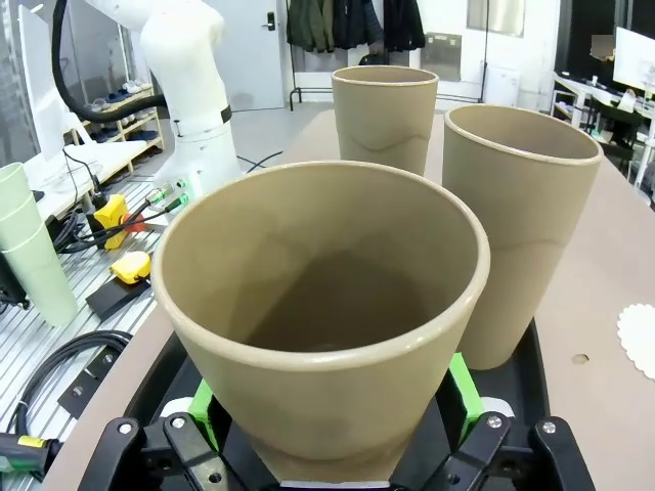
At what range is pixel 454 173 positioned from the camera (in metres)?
0.168

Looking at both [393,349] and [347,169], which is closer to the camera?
[393,349]

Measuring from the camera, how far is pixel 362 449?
0.087 m

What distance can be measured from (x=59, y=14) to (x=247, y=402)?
79.7 centimetres

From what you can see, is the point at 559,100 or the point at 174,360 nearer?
the point at 174,360

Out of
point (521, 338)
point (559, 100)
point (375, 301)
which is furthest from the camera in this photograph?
point (559, 100)

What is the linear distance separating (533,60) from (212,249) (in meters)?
4.154

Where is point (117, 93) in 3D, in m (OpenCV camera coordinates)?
(-1.797, -1.396, 2.582)

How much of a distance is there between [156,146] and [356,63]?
2205 millimetres

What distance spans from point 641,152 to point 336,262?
3041mm

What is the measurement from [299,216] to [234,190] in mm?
24

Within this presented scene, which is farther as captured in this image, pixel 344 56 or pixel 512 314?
pixel 344 56

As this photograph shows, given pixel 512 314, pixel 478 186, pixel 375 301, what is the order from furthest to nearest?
1. pixel 512 314
2. pixel 478 186
3. pixel 375 301

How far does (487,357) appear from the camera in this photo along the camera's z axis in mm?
224

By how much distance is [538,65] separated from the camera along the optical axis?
9.994ft

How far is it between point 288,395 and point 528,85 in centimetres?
419.9

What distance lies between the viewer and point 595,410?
19.6 centimetres

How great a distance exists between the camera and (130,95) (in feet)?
8.407

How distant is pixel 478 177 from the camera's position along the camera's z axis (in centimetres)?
15.4

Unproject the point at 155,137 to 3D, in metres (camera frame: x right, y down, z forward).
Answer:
(-1.578, -1.093, 3.005)

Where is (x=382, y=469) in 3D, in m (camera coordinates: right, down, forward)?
(0.017, 0.068, 0.106)

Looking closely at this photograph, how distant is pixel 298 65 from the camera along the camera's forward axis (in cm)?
369.8

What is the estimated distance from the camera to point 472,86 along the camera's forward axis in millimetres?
3395
